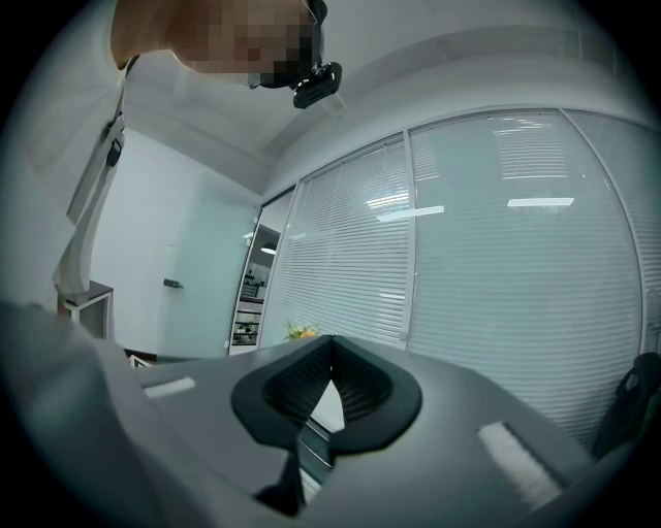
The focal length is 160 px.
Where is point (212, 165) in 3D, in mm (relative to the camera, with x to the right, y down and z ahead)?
(-1753, -1403, 1741)

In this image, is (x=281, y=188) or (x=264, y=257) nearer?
(x=281, y=188)

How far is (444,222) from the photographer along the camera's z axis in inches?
21.98

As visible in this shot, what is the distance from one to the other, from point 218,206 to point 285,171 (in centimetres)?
105.0

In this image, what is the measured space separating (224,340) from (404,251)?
2340mm

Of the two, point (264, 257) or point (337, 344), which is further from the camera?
point (264, 257)

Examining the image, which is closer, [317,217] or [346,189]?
[346,189]

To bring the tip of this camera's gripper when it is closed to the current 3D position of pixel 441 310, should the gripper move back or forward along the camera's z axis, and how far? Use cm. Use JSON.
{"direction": "forward", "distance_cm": 37.7}

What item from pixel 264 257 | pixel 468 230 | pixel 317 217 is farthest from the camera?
pixel 264 257

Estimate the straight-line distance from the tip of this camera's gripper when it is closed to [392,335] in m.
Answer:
0.592

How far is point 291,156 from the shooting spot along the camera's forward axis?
199.8 centimetres

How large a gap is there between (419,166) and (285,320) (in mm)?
1279

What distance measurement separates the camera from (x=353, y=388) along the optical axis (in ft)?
0.259

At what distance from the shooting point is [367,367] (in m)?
0.072

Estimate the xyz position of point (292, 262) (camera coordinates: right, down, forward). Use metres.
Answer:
(-0.304, 0.013, 1.195)

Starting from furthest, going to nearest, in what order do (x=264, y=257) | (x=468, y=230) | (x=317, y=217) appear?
(x=264, y=257) → (x=317, y=217) → (x=468, y=230)

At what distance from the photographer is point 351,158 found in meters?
1.130

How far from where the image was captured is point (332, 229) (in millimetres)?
1024

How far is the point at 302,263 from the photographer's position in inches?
43.98

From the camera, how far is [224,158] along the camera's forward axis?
187.1 centimetres

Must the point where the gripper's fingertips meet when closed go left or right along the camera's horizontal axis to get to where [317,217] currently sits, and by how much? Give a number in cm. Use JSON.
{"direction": "left", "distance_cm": 10.2}

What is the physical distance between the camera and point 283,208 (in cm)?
203.8

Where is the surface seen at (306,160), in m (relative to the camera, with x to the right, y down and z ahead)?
(-0.294, -1.163, 1.607)

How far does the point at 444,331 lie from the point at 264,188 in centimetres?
278.0

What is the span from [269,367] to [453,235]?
0.705 metres

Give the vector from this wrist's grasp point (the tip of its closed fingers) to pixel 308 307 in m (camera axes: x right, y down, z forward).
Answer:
(-0.139, 0.241, 0.835)

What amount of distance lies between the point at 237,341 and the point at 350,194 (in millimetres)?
2628
